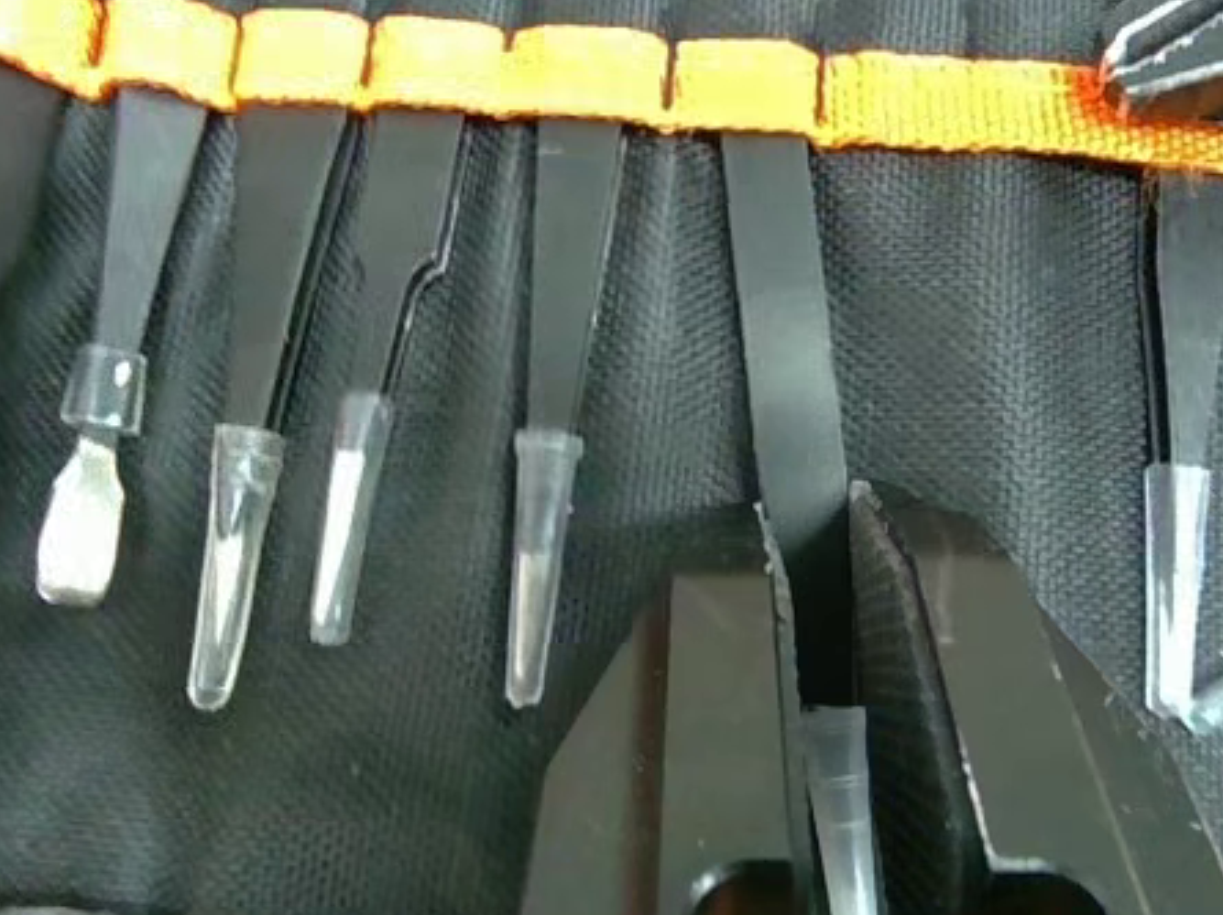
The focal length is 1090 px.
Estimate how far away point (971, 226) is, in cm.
10.6
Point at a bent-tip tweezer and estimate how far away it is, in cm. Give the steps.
Position in the image: (575, 149)
Edge pixels: (539, 701), (581, 122)
Span in pixels = √((581 − 539)² + (701 − 122)²) = 581 px
Real span ≈ 5.7 cm
Depth = focal length × real span / span in pixels = 1090 × 5.7 / 581 = 10.7 cm
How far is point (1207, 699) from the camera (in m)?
0.097
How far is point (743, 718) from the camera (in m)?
0.067
